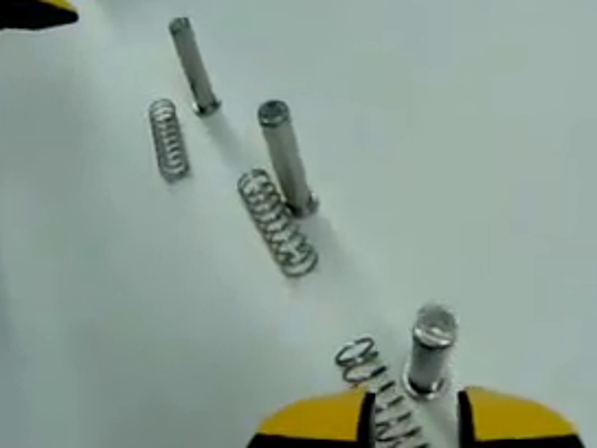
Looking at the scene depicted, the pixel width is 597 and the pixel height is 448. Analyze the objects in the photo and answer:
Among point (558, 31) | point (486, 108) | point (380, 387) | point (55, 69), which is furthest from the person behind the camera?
point (55, 69)

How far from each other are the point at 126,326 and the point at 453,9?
0.920 ft

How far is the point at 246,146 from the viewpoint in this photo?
0.238m

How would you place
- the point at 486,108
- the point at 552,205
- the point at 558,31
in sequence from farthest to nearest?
1. the point at 558,31
2. the point at 486,108
3. the point at 552,205

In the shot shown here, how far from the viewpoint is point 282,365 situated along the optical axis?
171 millimetres

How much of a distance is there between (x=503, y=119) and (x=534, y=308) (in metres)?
0.107

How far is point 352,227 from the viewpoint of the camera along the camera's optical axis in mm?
199

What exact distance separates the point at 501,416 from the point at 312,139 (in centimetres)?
17.3

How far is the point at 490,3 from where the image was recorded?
0.284m

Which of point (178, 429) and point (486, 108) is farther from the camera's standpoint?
point (486, 108)

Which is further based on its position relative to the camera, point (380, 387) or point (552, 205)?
point (552, 205)

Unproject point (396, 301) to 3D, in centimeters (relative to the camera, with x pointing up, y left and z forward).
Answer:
(-3.1, -3.7, 17.7)

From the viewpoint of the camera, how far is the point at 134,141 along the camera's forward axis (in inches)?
10.14

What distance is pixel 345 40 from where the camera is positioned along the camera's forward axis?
0.912 ft

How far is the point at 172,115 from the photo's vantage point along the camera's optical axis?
10.04 inches

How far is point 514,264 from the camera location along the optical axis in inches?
6.84

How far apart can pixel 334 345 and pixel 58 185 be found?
0.618 ft

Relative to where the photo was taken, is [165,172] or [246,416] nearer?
[246,416]

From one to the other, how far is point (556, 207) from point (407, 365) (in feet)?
0.325

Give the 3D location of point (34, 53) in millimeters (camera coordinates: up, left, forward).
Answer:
(143, 257, 361)

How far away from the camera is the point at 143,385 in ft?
0.576

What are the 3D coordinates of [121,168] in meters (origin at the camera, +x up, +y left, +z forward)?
(0.028, 0.101, 0.248)

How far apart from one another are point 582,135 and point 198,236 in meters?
0.199
